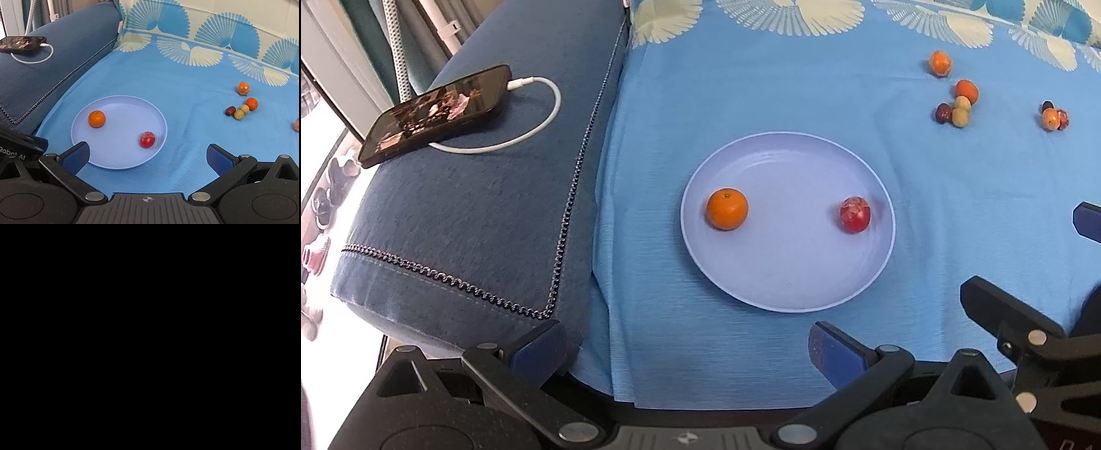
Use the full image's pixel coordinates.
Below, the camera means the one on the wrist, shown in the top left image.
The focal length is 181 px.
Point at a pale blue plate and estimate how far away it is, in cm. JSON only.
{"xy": [121, 161], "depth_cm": 32.1}
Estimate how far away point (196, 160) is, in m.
0.33
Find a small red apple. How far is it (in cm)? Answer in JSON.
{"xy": [147, 139], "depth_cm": 34.0}
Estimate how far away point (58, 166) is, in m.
0.08
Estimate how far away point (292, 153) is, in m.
0.33
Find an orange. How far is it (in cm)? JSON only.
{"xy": [96, 118], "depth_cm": 37.1}
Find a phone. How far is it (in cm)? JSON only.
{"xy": [18, 43], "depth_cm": 34.5}
